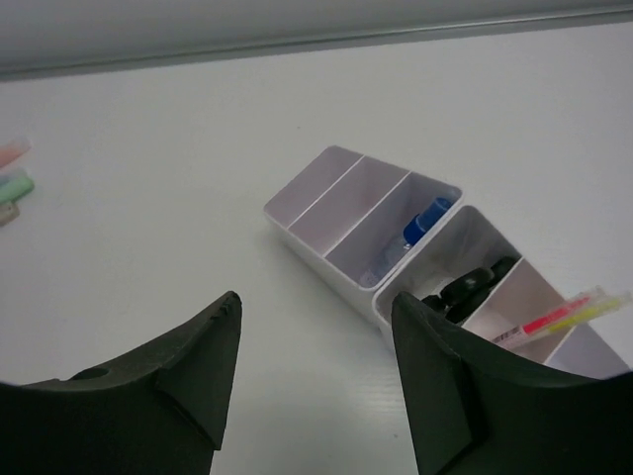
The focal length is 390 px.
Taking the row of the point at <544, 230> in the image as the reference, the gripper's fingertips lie below it.
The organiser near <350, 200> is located 8 in from the end effector's fingertips.
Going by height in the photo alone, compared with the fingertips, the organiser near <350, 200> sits higher.
